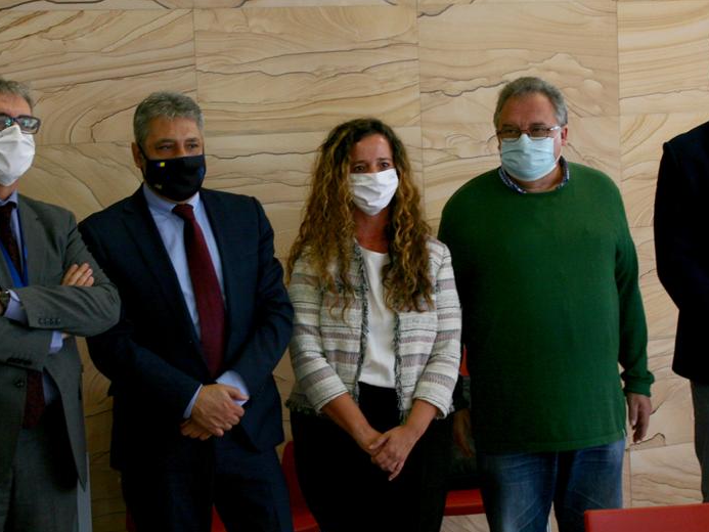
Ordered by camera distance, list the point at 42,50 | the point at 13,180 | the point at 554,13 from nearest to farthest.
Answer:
the point at 13,180 < the point at 42,50 < the point at 554,13

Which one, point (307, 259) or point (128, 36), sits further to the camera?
point (128, 36)

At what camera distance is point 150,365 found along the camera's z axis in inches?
109

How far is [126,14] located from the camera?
369 cm

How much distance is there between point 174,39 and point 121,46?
20 cm

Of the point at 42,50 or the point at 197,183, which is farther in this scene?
the point at 42,50

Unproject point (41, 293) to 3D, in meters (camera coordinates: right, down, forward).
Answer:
(-0.82, 0.07, 2.69)

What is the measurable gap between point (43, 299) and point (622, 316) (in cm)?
167

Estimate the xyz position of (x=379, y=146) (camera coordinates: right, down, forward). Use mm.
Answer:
(69, -339, 2989)

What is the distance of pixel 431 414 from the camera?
9.41 feet

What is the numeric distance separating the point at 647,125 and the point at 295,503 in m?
2.21

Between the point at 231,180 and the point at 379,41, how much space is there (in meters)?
0.80

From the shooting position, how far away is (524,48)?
431cm

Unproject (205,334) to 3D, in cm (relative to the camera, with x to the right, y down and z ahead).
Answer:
(-42, 19, 289)

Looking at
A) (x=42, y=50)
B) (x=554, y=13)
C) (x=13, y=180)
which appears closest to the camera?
(x=13, y=180)

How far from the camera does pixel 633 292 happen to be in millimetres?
3125

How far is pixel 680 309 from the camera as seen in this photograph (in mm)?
3278

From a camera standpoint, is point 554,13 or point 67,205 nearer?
point 67,205

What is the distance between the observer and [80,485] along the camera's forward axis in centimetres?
294

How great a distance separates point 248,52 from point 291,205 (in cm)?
59

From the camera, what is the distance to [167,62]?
3750 millimetres

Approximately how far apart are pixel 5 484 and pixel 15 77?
5.02 feet

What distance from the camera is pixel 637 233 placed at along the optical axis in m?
4.59
